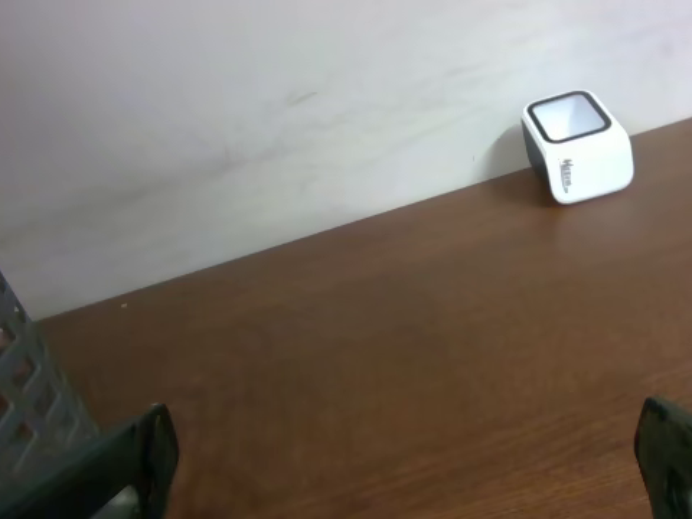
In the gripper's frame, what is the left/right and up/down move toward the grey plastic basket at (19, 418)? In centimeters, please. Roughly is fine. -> 21 to the left and 12 down
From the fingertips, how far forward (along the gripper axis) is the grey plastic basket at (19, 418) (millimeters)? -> 118
